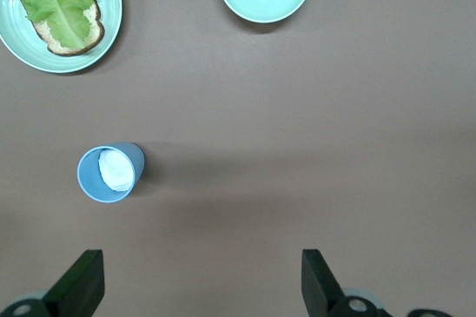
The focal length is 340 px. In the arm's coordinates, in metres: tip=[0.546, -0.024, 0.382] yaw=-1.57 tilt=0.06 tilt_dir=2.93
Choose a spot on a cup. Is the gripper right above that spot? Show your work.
Cup: pixel (89, 178)
Spot straight below the gripper: (222, 132)
Error right in the image ≈ -0.193 m
Error up in the image ≈ -0.054 m
Image right, in the arm's axes = (cos(yaw), sin(yaw)) = (cos(-1.57), sin(-1.57)) = (0.001, -1.000)
Image up, in the arm's axes = (-sin(yaw), cos(yaw)) = (1.000, 0.001)
Move = error right · image right + error up · image up = -0.193 · (0.001, -1.000) + (-0.054) · (1.000, 0.001) = (-0.054, 0.193) m
Target = tip + move = (0.546, -0.024) + (-0.054, 0.193) = (0.492, 0.169) m
Distance to move = √((-0.054)² + 0.193²) = 0.200 m
Lined up (within 0.02 m)? 0.200 ≥ 0.02, so no
